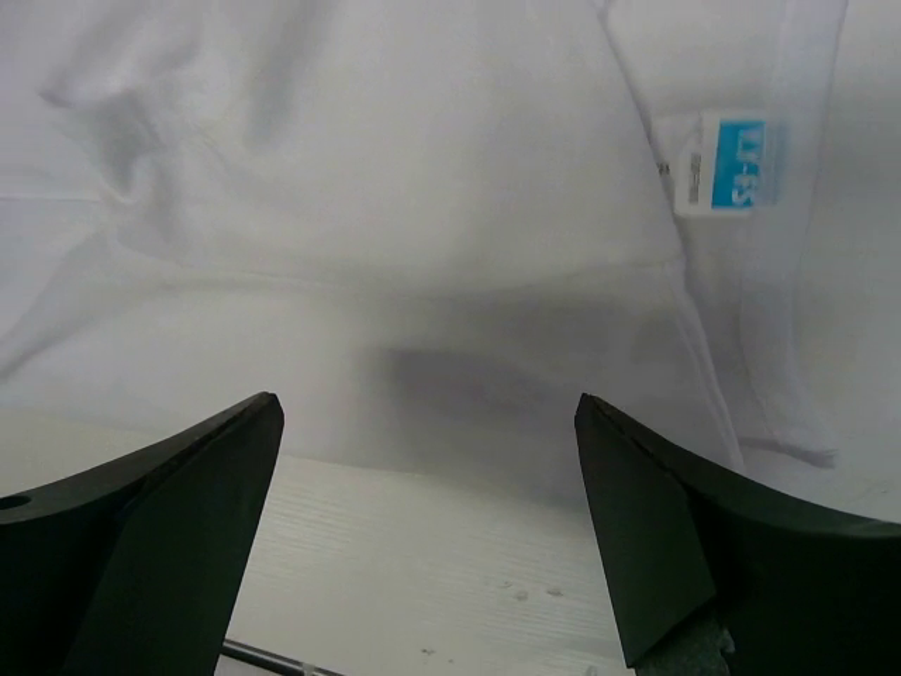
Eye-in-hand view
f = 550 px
Q: From the camera's perspective, if the gripper moves sideways to knock the small blue neck label located at <722, 165> aside, is the gripper side closest to the small blue neck label located at <722, 165> its left or right?
A: right
Q: Looking at a transparency of this image from its reverse side, is the small blue neck label located at <722, 165> to the right or left?
A: left
